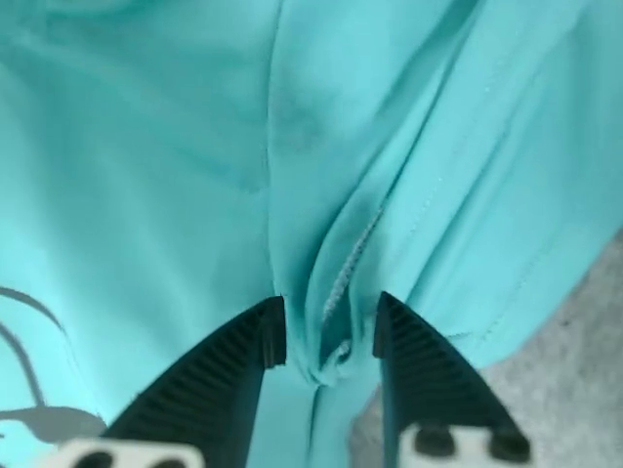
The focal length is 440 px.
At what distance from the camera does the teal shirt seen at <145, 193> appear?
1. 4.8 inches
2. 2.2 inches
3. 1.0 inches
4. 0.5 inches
1. 4.8 inches
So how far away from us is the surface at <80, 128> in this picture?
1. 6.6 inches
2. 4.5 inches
2. 4.5 inches
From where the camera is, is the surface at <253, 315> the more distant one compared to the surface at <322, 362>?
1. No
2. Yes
1. No
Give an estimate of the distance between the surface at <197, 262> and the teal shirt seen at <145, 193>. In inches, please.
1.0 inches
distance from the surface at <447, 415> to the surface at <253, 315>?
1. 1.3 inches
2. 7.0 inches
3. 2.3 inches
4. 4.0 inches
3. 2.3 inches
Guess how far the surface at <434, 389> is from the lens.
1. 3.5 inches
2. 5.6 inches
1. 3.5 inches
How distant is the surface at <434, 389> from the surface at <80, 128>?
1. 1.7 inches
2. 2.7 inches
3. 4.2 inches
3. 4.2 inches
